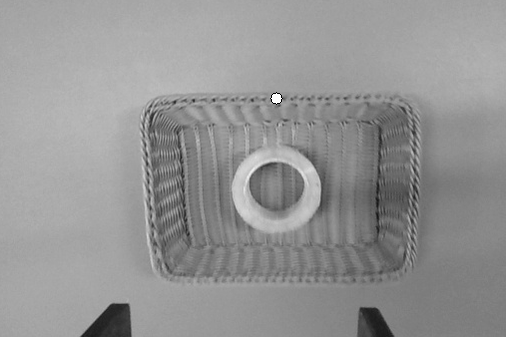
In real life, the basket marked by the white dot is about 344 millimetres long.
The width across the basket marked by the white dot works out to 242 millimetres.
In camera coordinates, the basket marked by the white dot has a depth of 466 millimetres.
